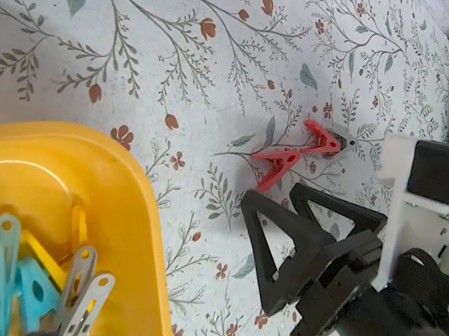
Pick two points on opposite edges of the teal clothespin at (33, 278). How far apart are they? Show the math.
Actual size ≈ 3.0 cm
Opposite edges: (29, 258), (43, 316)
Size in pixels = √((43 − 29)² + (316 − 258)²) = 60 px
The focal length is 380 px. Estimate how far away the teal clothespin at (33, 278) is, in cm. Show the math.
Distance = focal length × actual size / size in pixels = 380 × 3.0 / 60 = 19.0 cm
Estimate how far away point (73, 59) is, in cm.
22.4
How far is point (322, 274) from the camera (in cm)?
24.2
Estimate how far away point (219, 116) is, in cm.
30.1
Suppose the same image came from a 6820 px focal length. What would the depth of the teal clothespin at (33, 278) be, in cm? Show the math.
Distance = focal length × actual size / size in pixels = 6820 × 3.0 / 60 = 341.0 cm
